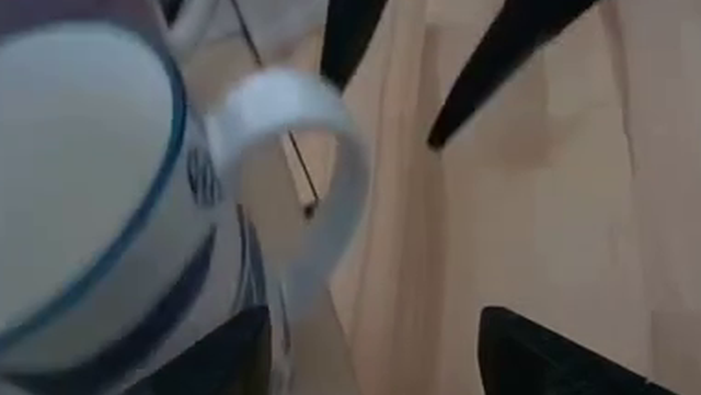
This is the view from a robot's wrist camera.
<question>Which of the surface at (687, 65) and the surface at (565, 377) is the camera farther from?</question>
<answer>The surface at (687, 65).</answer>
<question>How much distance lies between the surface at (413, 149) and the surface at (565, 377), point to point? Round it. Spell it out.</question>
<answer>Thirty-six centimetres.</answer>
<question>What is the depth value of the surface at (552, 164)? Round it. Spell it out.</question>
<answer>Thirty-nine centimetres.</answer>
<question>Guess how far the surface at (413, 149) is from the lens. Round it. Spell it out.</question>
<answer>Forty-three centimetres.</answer>
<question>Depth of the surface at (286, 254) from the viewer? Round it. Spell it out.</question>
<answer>Twenty-one centimetres.</answer>
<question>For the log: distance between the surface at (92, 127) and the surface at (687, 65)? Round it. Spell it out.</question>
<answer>Forty-two centimetres.</answer>
